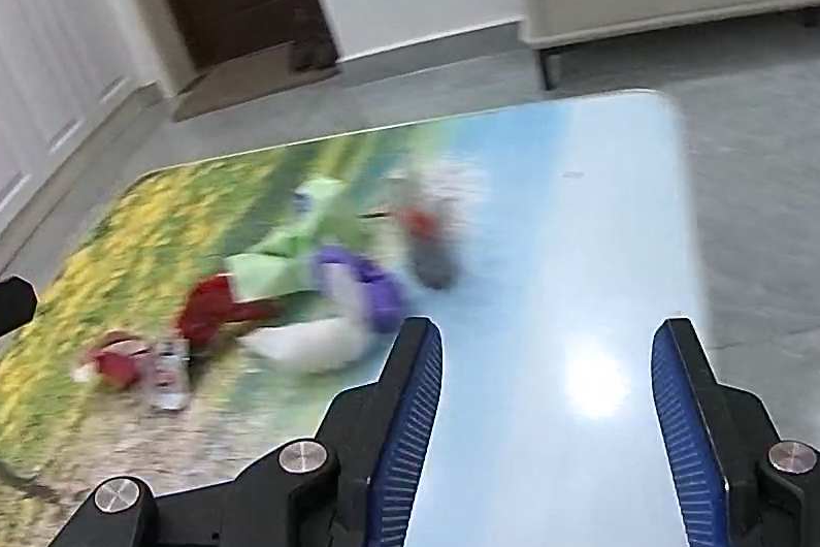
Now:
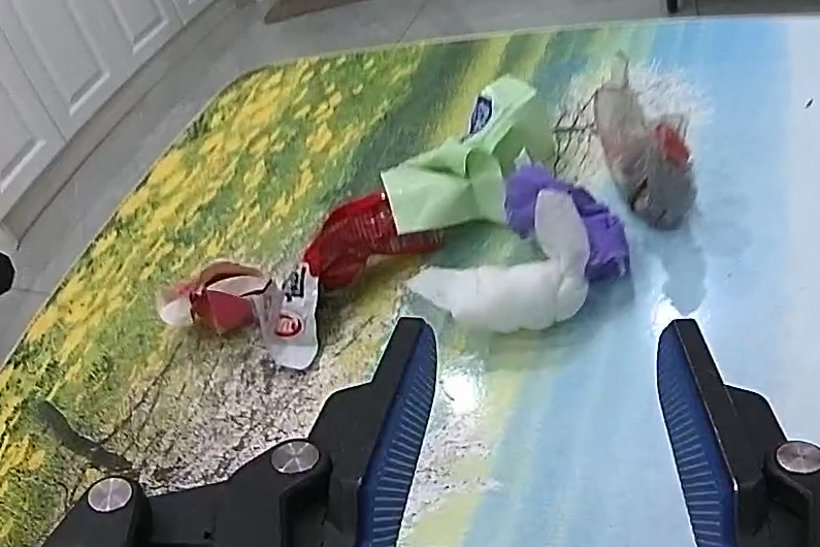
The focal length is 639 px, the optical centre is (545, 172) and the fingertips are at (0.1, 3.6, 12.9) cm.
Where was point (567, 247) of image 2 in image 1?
[352, 306]
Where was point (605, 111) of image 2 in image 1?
[400, 199]
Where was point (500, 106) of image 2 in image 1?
[317, 200]
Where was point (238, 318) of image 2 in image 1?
[130, 374]
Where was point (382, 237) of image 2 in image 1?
[233, 308]
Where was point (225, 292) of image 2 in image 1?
[118, 353]
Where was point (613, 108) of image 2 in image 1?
[395, 198]
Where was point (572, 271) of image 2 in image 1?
[357, 325]
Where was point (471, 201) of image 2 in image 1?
[294, 277]
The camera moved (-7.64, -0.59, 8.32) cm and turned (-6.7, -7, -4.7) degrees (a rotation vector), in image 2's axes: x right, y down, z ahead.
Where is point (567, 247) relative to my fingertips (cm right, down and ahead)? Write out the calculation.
Match in image 1: (352, 306)
Lens distortion: too large to triangulate
Depth ≈ 26.3 cm
Right of the camera = (x − centre x) × depth ÷ focal length = (567 − 545) × 26.3 ÷ 639 = 0.9 cm
Down from the camera = (y − centre y) × depth ÷ focal length = (247 − 172) × 26.3 ÷ 639 = 3.1 cm
From the fingertips = (right, down, depth) − fingertips = (0.9, 3.1, 26.3) − (0.1, 3.6, 12.9) = (0.8, -0.5, 13.4) cm
Between the fingers? no
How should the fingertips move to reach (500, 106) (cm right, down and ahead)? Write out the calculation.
Match in image 1: (317, 200)
Lens distortion: too large to triangulate
Depth ≈ 32.8 cm
Right of the camera = (x − centre x) × depth ÷ focal length = (500 − 545) × 32.8 ÷ 639 = -2.3 cm
Down from the camera = (y − centre y) × depth ÷ focal length = (106 − 172) × 32.8 ÷ 639 = -3.4 cm
From the fingertips = (right, down, depth) − fingertips = (-2.3, -3.4, 32.8) − (0.1, 3.6, 12.9) = (-2.4, -7.0, 19.9) cm
Between the fingers? no
